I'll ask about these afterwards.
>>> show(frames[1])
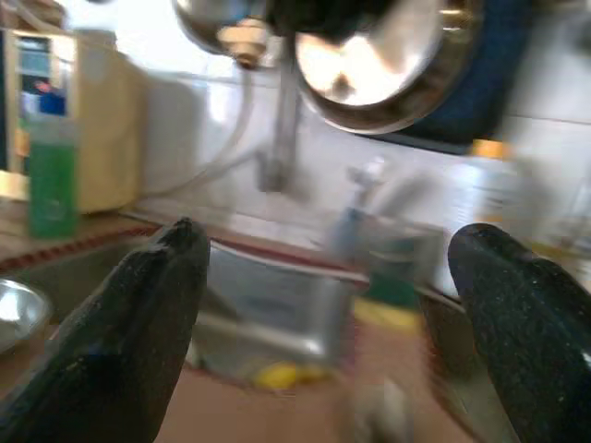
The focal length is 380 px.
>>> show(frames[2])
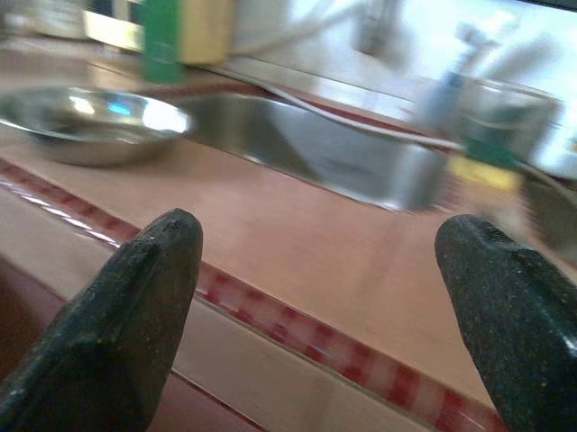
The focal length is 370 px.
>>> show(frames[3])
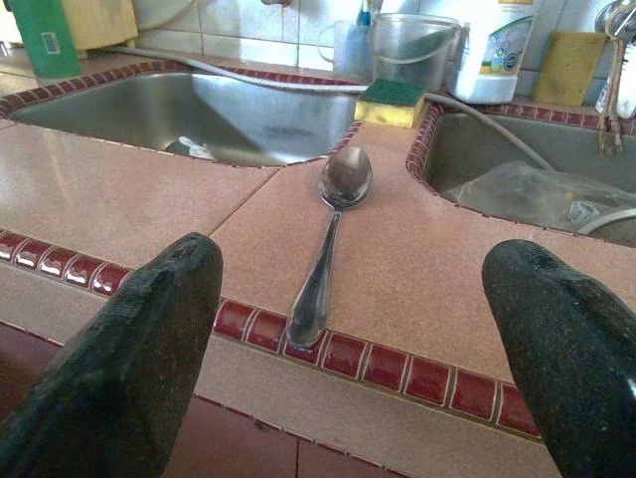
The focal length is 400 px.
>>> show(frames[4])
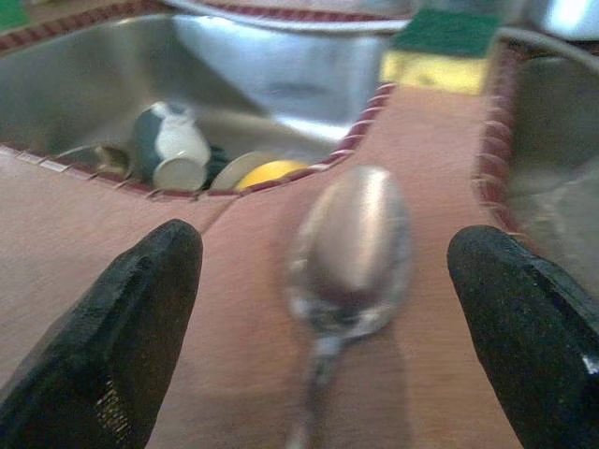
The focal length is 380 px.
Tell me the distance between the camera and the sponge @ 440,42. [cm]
25.5
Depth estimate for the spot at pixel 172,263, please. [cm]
8.1
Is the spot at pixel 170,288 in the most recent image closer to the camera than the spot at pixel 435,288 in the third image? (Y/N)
Y
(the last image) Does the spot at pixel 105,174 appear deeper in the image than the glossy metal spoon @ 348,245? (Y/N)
Y
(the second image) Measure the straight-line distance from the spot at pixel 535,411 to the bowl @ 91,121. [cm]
38.2
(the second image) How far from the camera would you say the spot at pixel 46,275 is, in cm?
25.0
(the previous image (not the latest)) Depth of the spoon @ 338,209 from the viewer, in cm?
27.7
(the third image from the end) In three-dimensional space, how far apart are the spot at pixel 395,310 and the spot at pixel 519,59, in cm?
53.1
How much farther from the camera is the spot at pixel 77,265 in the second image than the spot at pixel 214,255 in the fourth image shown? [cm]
7.6
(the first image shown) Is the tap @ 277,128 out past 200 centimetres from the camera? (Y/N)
N
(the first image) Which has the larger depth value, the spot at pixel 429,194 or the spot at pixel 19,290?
spot at pixel 429,194
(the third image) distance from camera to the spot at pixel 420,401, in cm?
16.6
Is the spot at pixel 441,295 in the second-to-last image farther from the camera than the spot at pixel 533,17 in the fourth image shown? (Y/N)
N
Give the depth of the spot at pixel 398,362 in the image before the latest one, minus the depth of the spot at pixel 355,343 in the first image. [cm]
-18.5
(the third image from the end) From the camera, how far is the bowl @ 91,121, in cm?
34.4
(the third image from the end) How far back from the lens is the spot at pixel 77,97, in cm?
33.4
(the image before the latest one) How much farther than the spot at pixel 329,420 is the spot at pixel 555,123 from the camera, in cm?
32.2
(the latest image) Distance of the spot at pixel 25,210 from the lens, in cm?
17.1
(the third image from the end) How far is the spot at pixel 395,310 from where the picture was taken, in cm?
18.6
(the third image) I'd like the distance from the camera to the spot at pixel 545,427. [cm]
7.5
